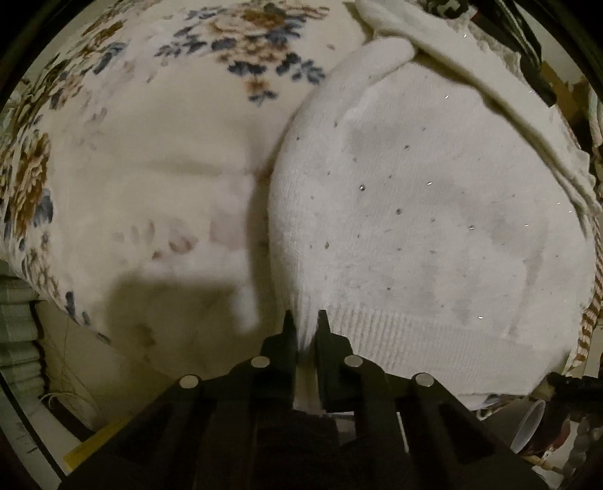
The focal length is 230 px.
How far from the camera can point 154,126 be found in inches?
4.31

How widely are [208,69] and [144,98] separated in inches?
2.01

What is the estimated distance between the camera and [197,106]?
114mm

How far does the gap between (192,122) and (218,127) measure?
19 mm

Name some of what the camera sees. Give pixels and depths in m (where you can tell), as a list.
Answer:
- sleeve (470, 71)
- white knit sweater (426, 210)
- cream floral blanket (150, 150): 0.110 m

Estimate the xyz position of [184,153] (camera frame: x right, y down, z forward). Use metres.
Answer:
(-0.070, -0.059, 0.113)

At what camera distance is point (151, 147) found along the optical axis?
110mm

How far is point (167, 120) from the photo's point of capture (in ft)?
0.365

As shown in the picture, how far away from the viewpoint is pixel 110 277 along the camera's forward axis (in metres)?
0.107

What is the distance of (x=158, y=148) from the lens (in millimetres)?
111

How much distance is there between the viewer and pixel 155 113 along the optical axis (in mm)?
109

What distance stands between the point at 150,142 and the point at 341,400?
167 mm

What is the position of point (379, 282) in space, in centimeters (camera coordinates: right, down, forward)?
(4.8, 1.8, 14.1)

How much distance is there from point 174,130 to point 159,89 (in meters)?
0.048

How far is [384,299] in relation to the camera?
14.1 centimetres
